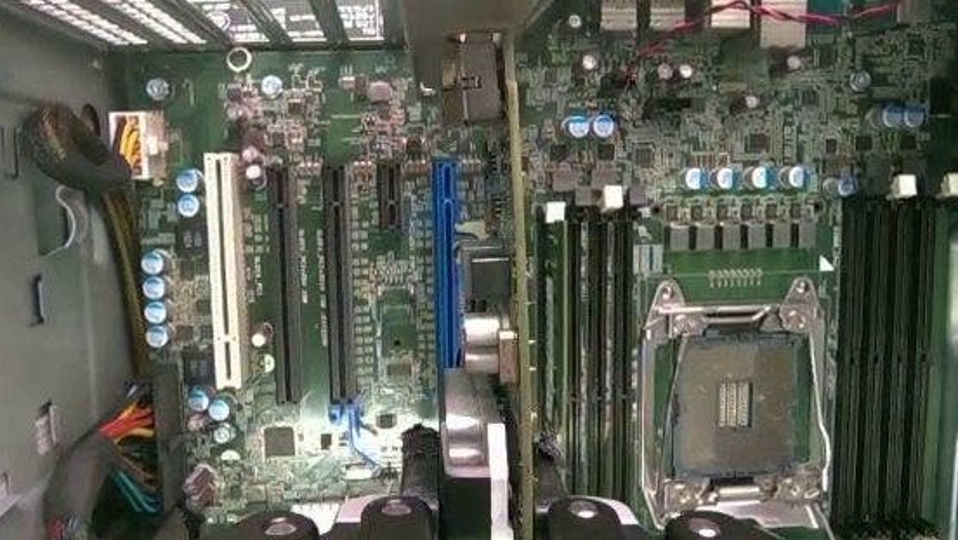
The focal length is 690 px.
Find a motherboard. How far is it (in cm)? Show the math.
Position in the image: (738, 190)
Edges: (145, 276), (931, 293)
Size in pixels = sqrt((931 - 145)^2 + (293 - 276)^2) = 786 px
Real size ≈ 30.8 cm
Distance = focal length * real size / size in pixels = 690 * 30.8 / 786 = 27.0 cm
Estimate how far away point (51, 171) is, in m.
0.192
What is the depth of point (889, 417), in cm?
27.6
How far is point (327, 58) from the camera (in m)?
0.255
